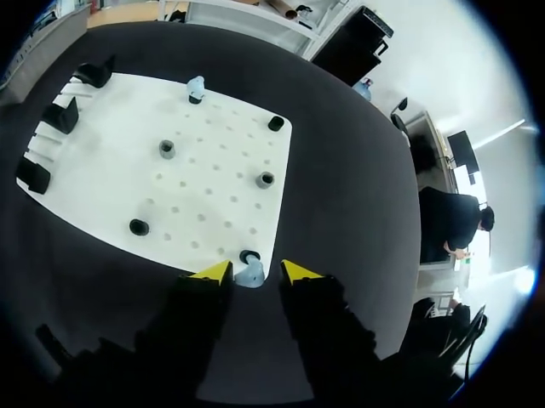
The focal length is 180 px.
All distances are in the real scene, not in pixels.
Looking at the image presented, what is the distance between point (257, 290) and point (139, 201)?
11.3 centimetres

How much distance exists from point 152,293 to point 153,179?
8.5cm

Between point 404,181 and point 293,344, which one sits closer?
point 293,344

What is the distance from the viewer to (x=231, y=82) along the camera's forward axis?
172 mm

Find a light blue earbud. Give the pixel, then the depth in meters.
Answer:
(249, 274), 0.096 meters

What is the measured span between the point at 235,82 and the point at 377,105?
218.8cm

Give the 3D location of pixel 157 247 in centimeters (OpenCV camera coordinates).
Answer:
(-7.2, 3.5, 10.7)

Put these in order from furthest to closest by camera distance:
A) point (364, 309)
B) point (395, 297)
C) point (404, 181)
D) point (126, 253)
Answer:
point (404, 181), point (395, 297), point (364, 309), point (126, 253)

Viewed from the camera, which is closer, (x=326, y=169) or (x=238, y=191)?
(x=238, y=191)

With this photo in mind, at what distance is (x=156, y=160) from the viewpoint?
11.9 cm

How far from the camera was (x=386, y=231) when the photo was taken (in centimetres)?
21.7

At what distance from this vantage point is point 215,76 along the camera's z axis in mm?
165

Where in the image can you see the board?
(214, 195)

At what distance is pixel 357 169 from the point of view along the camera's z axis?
0.216 meters

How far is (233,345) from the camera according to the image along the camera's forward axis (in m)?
0.111

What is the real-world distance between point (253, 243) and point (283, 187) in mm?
59

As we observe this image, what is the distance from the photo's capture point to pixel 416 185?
318mm

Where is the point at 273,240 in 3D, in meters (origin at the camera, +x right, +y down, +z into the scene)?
(0.010, 0.034, 0.142)

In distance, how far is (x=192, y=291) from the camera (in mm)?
77
